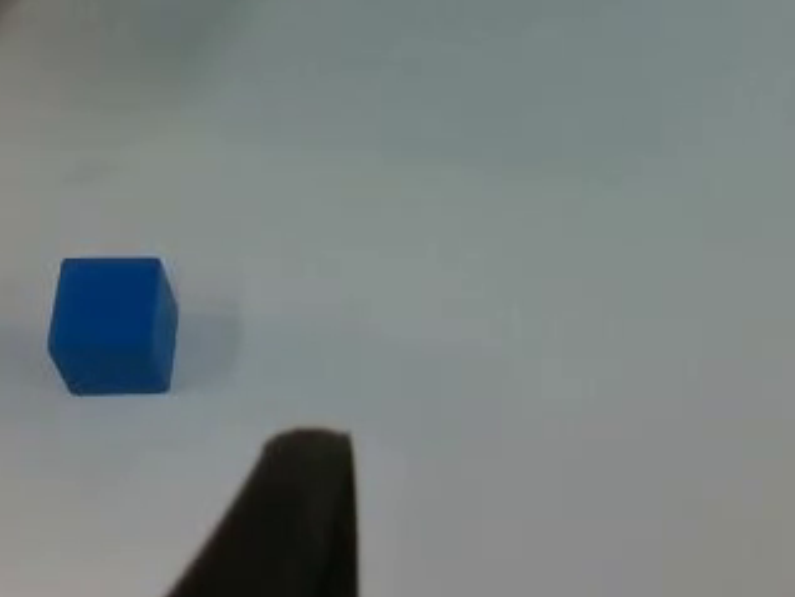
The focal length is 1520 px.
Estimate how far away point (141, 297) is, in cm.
43.6
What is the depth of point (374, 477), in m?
0.433
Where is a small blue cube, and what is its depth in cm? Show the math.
Position in the image: (111, 334)
Edge pixels: (112, 259), (112, 392)
Apparent span = 392 - 259 = 133 px
True span ≈ 3.9 cm
Distance = focal length · true span / apparent span = 1520 · 3.9 / 133 = 44.6 cm
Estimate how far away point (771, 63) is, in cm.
52.0
